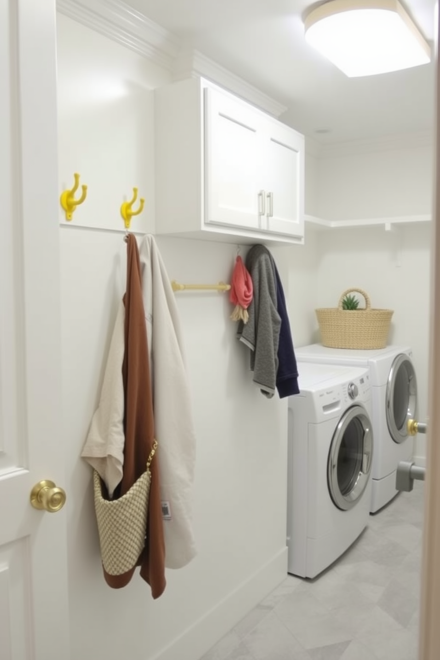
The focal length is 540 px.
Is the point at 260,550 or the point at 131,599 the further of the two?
the point at 260,550

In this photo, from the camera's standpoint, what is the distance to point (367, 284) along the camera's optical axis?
3.80 meters

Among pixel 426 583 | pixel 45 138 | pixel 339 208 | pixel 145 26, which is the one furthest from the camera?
pixel 339 208

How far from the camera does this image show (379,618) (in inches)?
90.5

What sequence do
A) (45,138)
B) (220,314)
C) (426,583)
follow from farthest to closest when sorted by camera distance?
(220,314) > (45,138) > (426,583)

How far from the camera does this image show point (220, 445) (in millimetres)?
2186

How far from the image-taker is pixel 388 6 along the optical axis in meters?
1.71

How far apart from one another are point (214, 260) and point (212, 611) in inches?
55.8

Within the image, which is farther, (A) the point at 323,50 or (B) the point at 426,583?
(A) the point at 323,50

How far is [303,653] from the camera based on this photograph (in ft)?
6.86

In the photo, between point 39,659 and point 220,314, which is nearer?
point 39,659

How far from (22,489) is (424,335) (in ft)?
10.3

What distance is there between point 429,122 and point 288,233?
5.03ft

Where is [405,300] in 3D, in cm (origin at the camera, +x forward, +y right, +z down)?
(368, 127, -20)

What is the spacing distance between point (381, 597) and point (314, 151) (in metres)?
2.76

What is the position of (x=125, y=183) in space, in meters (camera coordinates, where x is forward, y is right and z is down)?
(1.75, -0.31, -0.48)

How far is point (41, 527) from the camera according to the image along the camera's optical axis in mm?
1209

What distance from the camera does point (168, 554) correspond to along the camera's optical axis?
173 centimetres

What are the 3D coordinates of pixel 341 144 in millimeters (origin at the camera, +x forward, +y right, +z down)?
(3672, 831, -1267)

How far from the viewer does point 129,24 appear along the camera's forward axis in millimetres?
1724

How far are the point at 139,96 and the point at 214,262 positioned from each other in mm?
668

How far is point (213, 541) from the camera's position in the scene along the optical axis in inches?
85.7

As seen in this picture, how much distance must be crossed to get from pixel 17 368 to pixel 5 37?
2.24 feet
